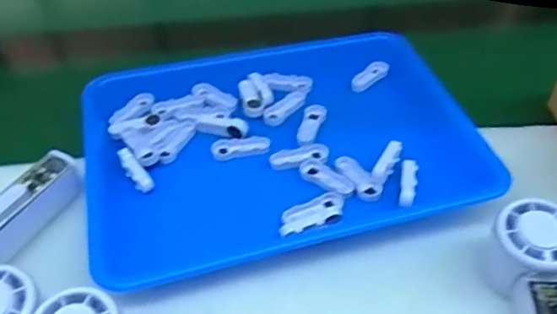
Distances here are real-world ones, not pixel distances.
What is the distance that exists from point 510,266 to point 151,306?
0.26 metres

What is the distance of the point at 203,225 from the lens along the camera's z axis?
1.545 ft

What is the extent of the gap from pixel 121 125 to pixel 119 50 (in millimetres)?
447

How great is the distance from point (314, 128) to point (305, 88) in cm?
5.9

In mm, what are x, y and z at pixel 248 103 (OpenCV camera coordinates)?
(-29, -53, 561)

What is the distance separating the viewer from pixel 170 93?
575mm

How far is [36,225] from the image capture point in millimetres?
455

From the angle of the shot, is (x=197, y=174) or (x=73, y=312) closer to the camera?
(x=73, y=312)

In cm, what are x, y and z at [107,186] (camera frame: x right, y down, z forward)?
(-14.5, 2.5, 48.4)

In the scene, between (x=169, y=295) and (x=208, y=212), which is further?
(x=208, y=212)

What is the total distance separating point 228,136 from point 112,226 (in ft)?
0.45

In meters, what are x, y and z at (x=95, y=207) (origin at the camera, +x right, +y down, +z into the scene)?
(-0.148, 0.041, 0.463)

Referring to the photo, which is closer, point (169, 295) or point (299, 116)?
point (169, 295)

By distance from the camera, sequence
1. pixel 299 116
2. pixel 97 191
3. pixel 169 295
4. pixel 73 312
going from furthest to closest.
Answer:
pixel 299 116 → pixel 97 191 → pixel 169 295 → pixel 73 312

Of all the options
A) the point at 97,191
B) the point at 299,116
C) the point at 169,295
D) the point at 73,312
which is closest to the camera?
the point at 73,312

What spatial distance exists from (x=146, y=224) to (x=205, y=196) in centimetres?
5.7

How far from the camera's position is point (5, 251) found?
43.1 centimetres

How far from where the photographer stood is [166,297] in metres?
0.42

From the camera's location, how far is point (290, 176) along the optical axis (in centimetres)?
50.0

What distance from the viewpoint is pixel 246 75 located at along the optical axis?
23.25 inches

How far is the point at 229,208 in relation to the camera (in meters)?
0.48

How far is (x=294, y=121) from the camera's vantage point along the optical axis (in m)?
0.55

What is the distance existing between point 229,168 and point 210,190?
0.03 meters
